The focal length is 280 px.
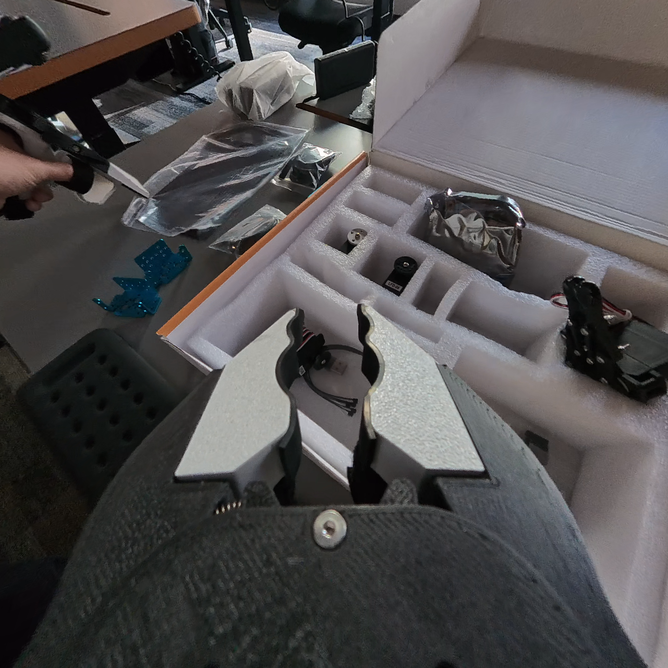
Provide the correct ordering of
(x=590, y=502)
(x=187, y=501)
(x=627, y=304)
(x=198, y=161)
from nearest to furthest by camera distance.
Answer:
(x=187, y=501) < (x=590, y=502) < (x=627, y=304) < (x=198, y=161)

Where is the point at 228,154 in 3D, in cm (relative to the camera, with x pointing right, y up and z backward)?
(-17.7, 30.1, -47.1)

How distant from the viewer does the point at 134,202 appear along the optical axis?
422mm

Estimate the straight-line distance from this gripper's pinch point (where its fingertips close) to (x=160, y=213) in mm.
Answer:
393

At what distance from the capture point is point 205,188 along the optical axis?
432 mm

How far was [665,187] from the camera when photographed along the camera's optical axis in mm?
252

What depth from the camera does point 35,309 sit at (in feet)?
1.094

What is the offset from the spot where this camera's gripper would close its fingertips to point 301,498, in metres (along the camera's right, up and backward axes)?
(-0.025, -0.145, -0.073)

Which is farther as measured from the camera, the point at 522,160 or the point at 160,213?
the point at 160,213

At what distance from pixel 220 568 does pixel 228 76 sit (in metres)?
0.697

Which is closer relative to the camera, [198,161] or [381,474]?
[381,474]

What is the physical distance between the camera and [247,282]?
0.249 metres

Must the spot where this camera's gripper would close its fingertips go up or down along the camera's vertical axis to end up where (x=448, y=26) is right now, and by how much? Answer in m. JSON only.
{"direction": "up", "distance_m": 0.350}

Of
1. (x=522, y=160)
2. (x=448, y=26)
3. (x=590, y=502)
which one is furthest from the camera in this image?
(x=448, y=26)

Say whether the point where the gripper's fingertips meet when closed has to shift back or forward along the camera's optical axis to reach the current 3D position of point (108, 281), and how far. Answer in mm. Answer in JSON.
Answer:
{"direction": "forward", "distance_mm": 196}

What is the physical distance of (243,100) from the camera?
50.9 centimetres

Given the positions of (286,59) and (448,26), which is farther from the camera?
(286,59)

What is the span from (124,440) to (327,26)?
2.050 meters

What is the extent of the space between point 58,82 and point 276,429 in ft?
3.275

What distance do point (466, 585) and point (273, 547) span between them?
31 millimetres

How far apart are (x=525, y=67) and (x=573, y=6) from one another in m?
0.083

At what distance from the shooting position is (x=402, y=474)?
0.067m

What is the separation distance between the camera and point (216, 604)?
0.137 ft

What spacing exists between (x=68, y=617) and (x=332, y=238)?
0.283 metres

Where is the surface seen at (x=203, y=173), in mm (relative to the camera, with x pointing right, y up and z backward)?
(-210, 258, -449)

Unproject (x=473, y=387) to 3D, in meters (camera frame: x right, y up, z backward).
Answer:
(0.125, -0.047, -0.251)

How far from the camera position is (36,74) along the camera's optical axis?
57.2 centimetres
